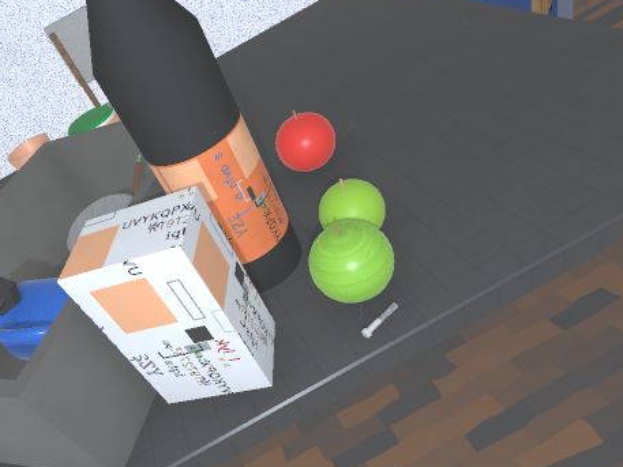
> Please determine how far apart the spot at (221, 215) and the spot at (244, 358) are. [centimeters] Number only.
12.1
> Please determine how far apart the spot at (137, 38) and the box located at (173, 297) are. [centimeters] Number only.
17.5
> Please determine how far apart the spot at (41, 127) and the spot at (194, 275) are. [centimeters] Number only.
258.6
> Please determine how far apart the spot at (277, 168) and the spot at (40, 319) are. [centimeters] Number only.
33.1
> Depth comparison between the spot at (41, 127) and the spot at (244, 358): which is farther?
spot at (41, 127)
> The box located at (173, 297) closer than 20 cm to the lens?
Nope.
